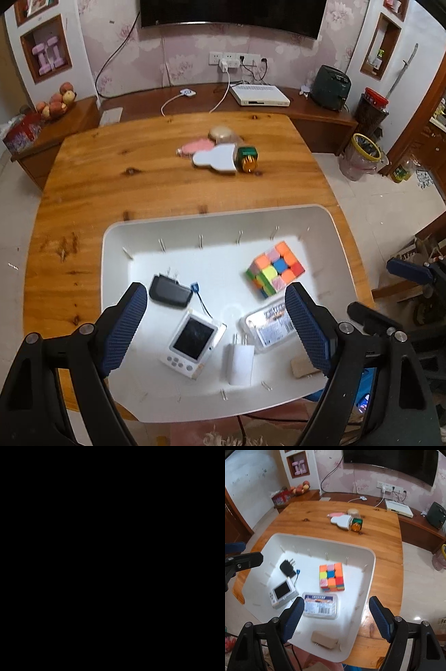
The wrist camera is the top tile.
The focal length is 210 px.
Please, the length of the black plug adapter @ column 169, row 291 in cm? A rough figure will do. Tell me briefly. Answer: 6 centimeters, roughly.
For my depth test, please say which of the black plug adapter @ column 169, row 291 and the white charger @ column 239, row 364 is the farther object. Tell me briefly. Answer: The more distant is the black plug adapter.
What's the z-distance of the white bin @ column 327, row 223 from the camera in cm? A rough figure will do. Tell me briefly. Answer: Roughly 27 centimeters from the viewpoint.
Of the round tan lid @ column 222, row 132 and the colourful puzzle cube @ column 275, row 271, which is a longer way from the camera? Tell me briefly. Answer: That's the round tan lid.
